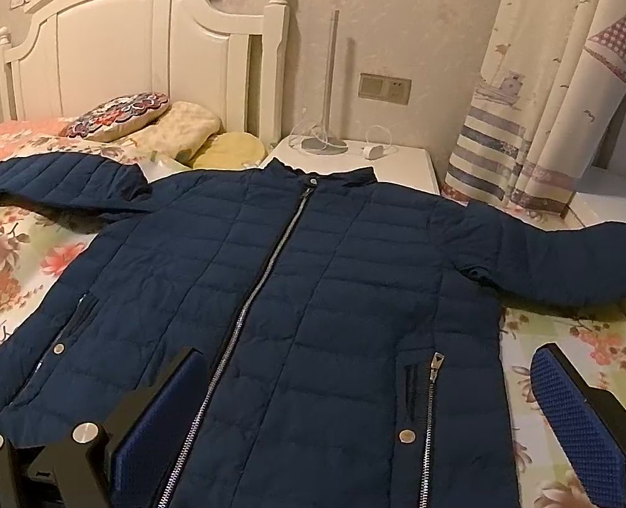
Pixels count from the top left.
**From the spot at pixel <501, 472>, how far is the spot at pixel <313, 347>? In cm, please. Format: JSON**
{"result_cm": 19.5}

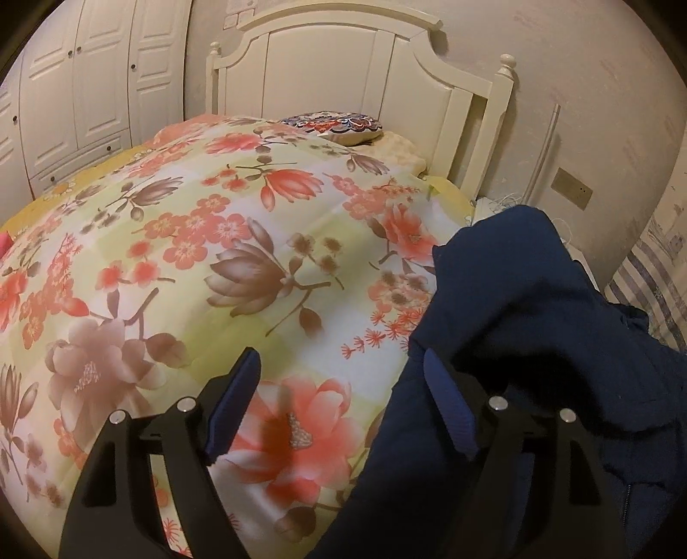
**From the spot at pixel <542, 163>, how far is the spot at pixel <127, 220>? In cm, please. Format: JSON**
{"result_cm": 107.1}

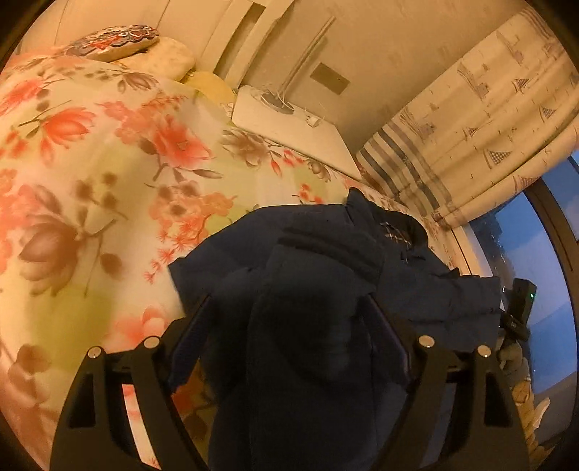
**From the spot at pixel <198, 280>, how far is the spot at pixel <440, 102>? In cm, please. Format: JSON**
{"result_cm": 99.4}

